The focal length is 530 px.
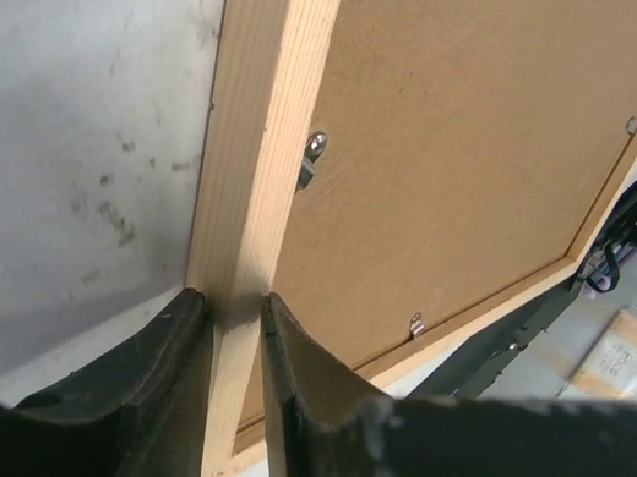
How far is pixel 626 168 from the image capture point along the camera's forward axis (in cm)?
40.1

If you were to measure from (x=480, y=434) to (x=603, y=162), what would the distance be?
0.394 m

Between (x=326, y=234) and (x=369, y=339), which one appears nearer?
(x=326, y=234)

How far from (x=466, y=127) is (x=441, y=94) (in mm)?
30

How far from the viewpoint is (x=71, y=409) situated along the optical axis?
6.5 cm

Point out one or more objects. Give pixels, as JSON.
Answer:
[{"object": "little metal clips", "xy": [312, 151]}]

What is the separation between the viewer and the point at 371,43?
0.493ft

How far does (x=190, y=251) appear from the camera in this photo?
14.8 cm

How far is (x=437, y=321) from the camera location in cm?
30.5

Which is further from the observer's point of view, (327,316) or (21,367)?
(327,316)

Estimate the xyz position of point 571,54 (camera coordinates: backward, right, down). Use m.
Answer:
(-0.252, 0.112, -0.082)

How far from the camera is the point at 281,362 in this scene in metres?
0.097

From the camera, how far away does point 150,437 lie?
0.081m

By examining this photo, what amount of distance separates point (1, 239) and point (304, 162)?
0.265ft

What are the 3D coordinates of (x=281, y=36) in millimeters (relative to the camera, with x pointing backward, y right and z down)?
(-111, -8, -43)

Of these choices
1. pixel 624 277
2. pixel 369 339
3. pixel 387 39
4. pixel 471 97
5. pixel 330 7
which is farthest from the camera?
pixel 624 277

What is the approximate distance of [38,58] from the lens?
94mm

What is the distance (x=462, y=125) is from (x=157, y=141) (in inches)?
5.11
